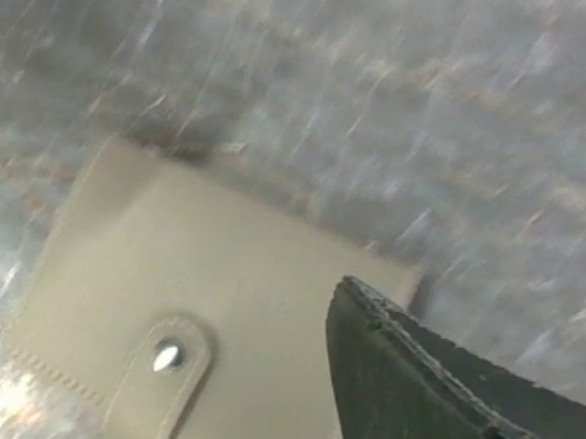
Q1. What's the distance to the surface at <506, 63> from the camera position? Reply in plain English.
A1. 0.252 m from the camera.

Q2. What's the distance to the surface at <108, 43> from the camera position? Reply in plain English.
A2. 0.260 m from the camera.

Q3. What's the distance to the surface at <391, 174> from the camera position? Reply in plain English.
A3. 0.246 m from the camera.

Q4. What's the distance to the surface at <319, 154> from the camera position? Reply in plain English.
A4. 0.248 m from the camera.

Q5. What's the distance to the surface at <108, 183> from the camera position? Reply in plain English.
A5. 0.236 m from the camera.

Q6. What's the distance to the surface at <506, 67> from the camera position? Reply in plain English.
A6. 0.252 m from the camera.

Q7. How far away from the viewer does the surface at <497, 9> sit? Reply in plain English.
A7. 0.256 m, roughly.

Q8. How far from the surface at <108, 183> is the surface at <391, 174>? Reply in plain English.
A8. That's roughly 0.087 m.

